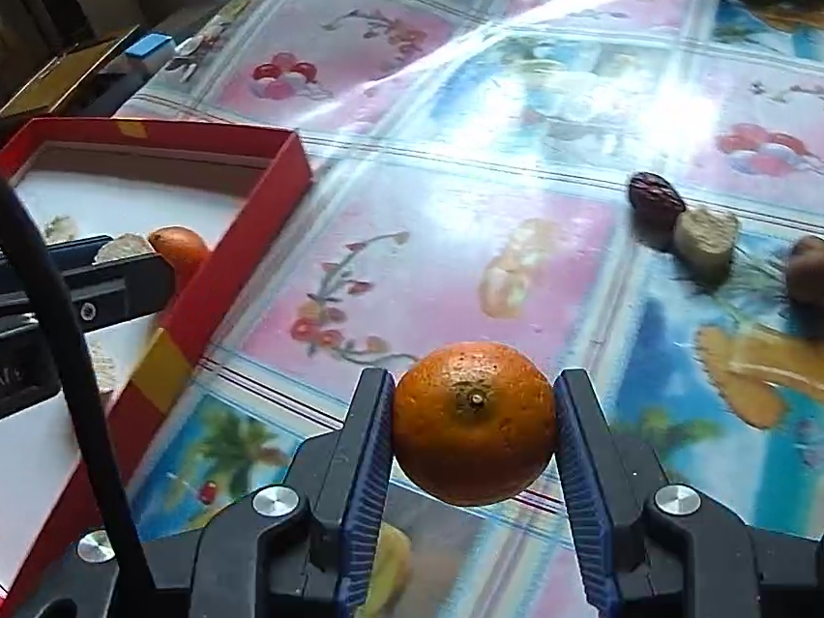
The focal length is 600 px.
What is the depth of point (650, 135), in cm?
29.1
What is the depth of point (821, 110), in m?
0.28
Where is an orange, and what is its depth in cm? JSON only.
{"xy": [471, 408], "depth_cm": 10.8}
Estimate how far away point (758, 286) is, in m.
0.22
